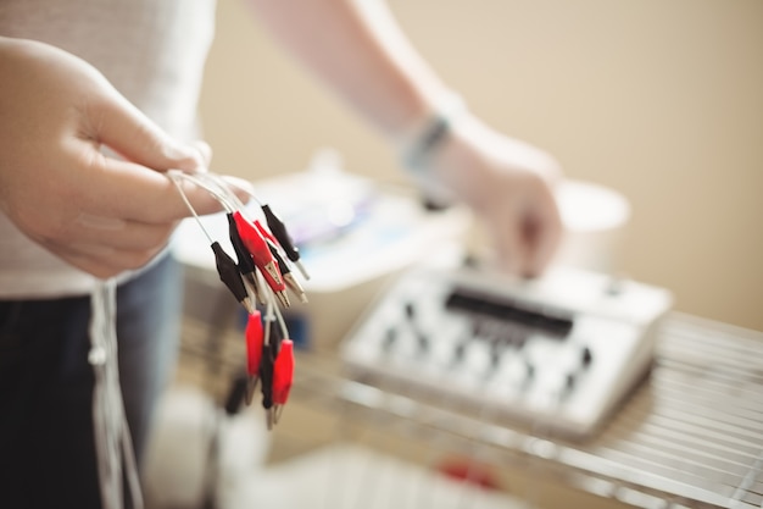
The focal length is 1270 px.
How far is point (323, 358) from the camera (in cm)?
103.2
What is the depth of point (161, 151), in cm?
63.5
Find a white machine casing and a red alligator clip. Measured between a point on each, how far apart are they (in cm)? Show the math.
White machine casing: pixel (512, 344), depth ≈ 97.6 cm
Red alligator clip: pixel (260, 253), depth ≈ 59.6 cm
Offset in the image plane ≈ 17.3 cm
Depth offset = 97.6 − 59.6 = 38.0 cm
Distance = √(offset in the image plane² + depth offset²) = √(17.3² + 38.0²) = 41.8 cm
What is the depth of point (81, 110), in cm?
62.4
